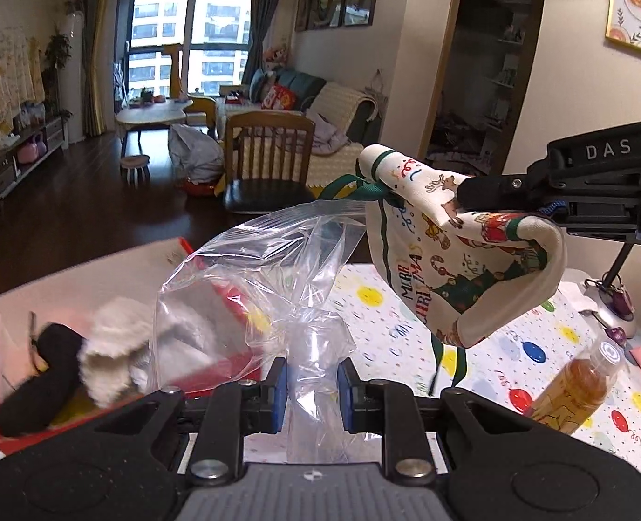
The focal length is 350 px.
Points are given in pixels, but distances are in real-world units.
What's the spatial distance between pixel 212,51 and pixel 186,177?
Pixel 186,177 lies at a distance from pixel 212,51 of about 2.74 m.

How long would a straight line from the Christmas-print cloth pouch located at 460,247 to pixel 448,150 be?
The distance separating the Christmas-print cloth pouch located at 460,247 and pixel 448,150 is roughly 3.41 m.

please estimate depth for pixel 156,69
The camera sees pixel 156,69 at a depth of 3.79 m.

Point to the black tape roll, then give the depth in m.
This image doesn't seem to have a black tape roll in it.

